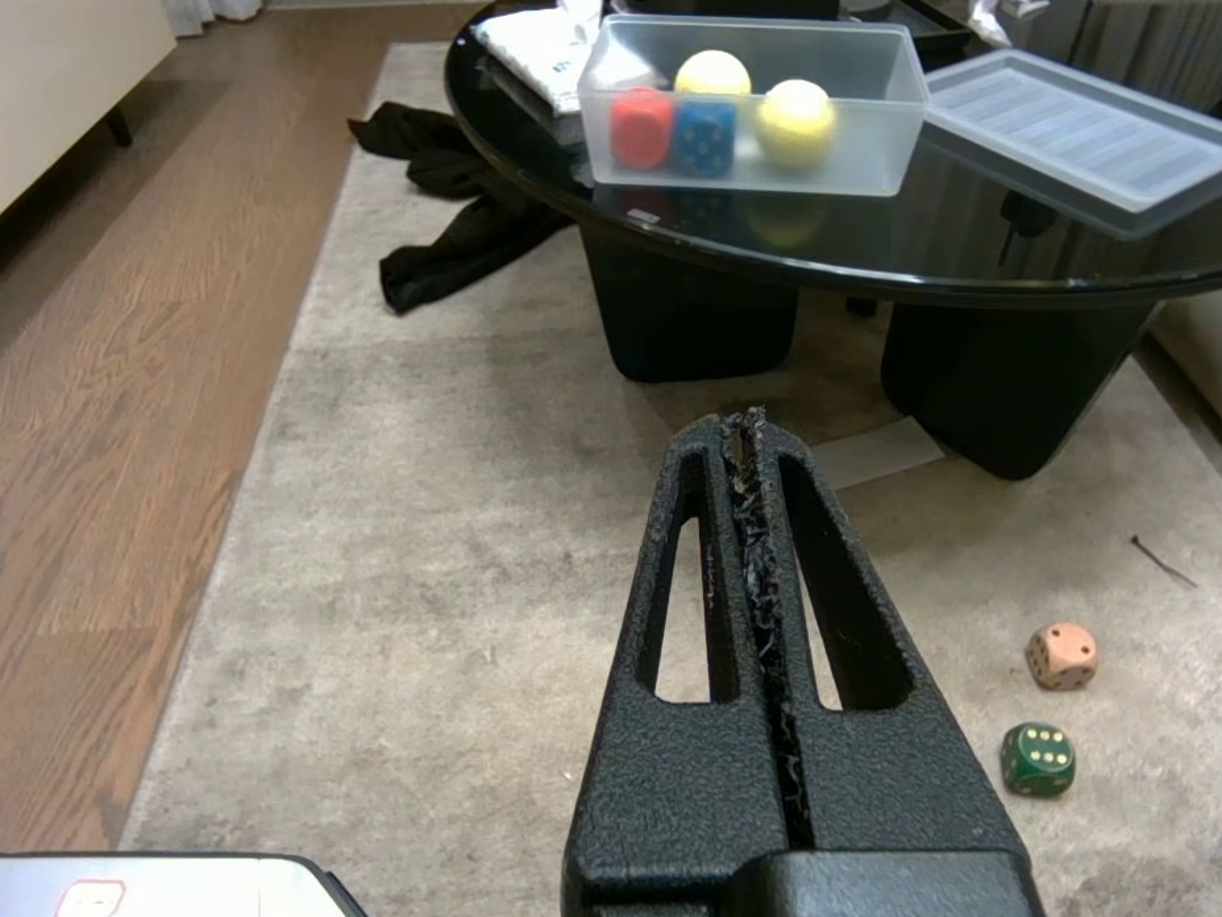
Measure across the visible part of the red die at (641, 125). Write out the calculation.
Physical size: about 5.8 cm
Edge pixels: (641, 87), (641, 169)
Apparent size = 169 - 87 = 82 px
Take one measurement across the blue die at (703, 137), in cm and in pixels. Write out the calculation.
Physical size: about 5.3 cm
Edge pixels: (702, 176), (705, 102)
Apparent size = sqrt((705 - 702)^2 + (176 - 102)^2) = 74 px
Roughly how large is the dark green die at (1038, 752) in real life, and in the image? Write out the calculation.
Physical size: about 6.3 cm
Edge pixels: (1038, 722), (1038, 796)
Apparent size = 796 - 722 = 74 px
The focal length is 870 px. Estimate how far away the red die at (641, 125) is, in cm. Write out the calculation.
Distance = focal length * physical size / apparent size = 870 * 5.8 / 82 = 61.5 cm
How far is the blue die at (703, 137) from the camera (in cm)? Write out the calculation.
Distance = focal length * physical size / apparent size = 870 * 5.3 / 74 = 62.3 cm
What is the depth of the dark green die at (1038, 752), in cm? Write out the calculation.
Distance = focal length * physical size / apparent size = 870 * 6.3 / 74 = 74.1 cm
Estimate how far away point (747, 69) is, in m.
0.745
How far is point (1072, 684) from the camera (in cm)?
81.5
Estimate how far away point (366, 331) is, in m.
1.231
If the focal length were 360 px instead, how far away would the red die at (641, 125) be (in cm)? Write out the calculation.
Distance = focal length * physical size / apparent size = 360 * 5.8 / 82 = 25.5 cm
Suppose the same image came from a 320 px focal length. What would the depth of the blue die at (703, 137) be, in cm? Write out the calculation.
Distance = focal length * physical size / apparent size = 320 * 5.3 / 74 = 22.9 cm
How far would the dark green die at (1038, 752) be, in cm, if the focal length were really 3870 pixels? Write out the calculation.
Distance = focal length * physical size / apparent size = 3870 * 6.3 / 74 = 329.5 cm
